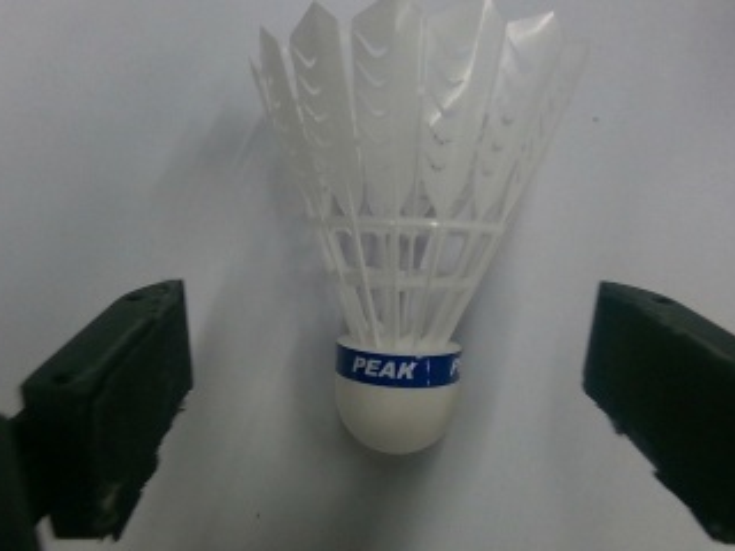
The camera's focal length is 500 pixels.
From the camera, how far is the point at (630,74)? Report lengths in mm.
Answer: 153
Of the point at (111,467) and the point at (17,292), is the latter farther from the camera?
Answer: Yes.
What's the depth of the point at (166,334) in this frame? Report lengths in mm.
Answer: 78
Is the point at (522,428) nearer the camera than the point at (690,338) is?
Answer: No.
Estimate the real-world distance between the point at (17,292) and the point at (166,334). Report lengths in mm.
Answer: 60
what depth is the point at (109,214) at
Report lengths in mm.
Answer: 119
Between the point at (690,338) and the point at (630,74), what's the distance? Report lengths in mm.
Answer: 111
